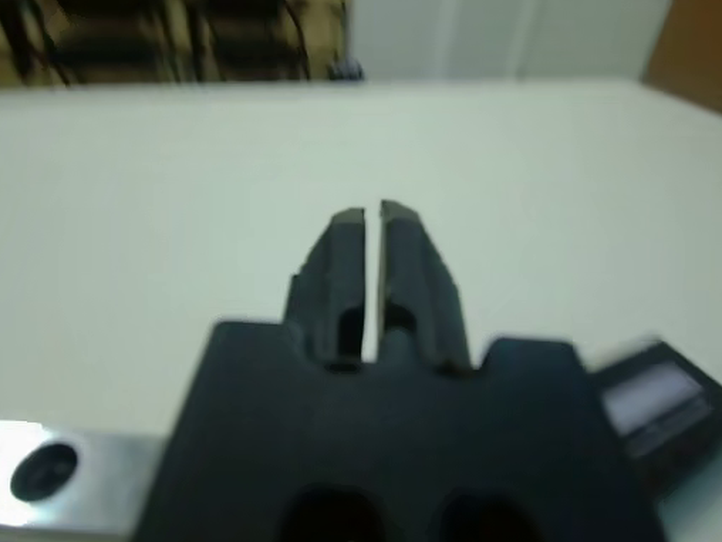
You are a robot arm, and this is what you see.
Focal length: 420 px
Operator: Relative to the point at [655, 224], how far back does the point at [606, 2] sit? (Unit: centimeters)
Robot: 187.6 cm behind.
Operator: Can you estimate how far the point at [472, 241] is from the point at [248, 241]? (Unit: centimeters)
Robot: approx 17.5 cm
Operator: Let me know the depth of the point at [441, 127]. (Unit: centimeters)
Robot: About 51.4 cm from the camera.
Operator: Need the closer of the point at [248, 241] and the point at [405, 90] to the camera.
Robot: The point at [248, 241], by the look of it.
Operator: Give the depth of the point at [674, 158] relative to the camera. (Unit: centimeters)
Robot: It's roughly 50.9 cm from the lens.
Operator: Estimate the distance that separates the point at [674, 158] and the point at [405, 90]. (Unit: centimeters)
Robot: Close to 36.8 cm.
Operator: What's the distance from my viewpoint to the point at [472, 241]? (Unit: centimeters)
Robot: Depth: 33.5 cm.
